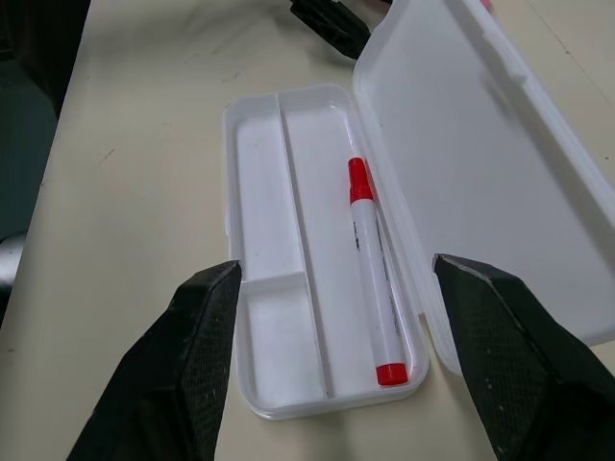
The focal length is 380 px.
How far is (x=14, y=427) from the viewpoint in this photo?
0.182 m

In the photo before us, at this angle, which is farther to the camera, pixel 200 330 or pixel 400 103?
pixel 400 103

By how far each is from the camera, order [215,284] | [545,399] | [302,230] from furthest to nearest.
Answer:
[302,230], [215,284], [545,399]

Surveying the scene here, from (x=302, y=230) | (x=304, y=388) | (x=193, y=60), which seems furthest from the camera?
(x=193, y=60)

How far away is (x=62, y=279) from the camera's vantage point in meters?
0.222

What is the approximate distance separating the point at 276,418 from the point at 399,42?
21.1cm

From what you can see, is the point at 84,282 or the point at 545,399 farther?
the point at 84,282

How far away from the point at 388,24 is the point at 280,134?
9.6cm

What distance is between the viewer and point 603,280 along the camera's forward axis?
11.0 cm

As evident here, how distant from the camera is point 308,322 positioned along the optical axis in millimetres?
194

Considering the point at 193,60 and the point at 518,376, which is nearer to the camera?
the point at 518,376

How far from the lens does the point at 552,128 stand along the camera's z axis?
124 millimetres

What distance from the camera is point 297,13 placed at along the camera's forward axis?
299 mm

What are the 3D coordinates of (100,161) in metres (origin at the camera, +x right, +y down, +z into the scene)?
(-0.145, -0.050, 0.269)

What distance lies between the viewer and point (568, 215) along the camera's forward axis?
12.1cm

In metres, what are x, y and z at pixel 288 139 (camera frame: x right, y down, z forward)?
(-0.010, -0.062, 0.258)

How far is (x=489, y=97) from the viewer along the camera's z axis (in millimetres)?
151

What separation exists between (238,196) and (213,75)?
13.0 centimetres

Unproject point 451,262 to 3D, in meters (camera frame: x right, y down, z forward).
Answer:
(0.038, 0.008, 0.096)

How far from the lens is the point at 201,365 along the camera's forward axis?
69 mm

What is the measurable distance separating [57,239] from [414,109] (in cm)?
22.9

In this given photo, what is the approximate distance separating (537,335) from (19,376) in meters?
0.235

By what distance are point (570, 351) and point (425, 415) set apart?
0.130 metres
